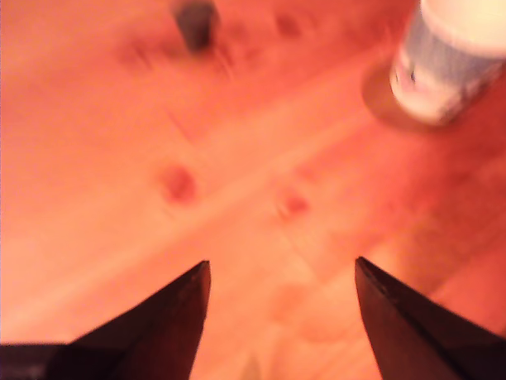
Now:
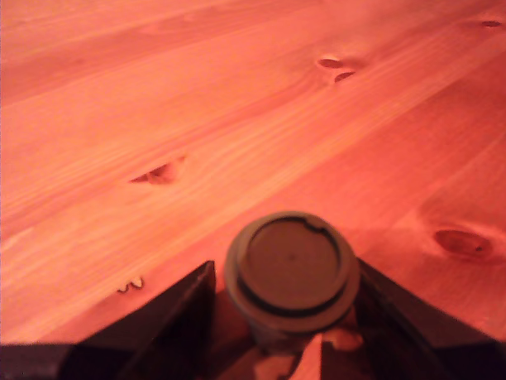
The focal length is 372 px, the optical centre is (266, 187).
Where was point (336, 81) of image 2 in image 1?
out of view
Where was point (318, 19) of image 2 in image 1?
out of view
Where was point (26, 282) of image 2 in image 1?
[70, 7]
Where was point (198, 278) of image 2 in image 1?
on the gripper
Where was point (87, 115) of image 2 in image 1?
out of view
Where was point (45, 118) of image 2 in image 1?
out of view
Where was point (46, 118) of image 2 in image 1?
out of view
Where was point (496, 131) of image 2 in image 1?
out of view
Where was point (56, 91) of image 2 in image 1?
out of view
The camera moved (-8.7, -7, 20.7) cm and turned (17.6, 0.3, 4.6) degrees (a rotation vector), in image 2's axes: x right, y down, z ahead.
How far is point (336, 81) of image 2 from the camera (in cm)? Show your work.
In image 1: out of view, so can't triangulate
Depth by eye ≈ 23.6 cm
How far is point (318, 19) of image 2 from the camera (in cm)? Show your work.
In image 1: out of view, so can't triangulate
Depth by eye ≈ 29.9 cm
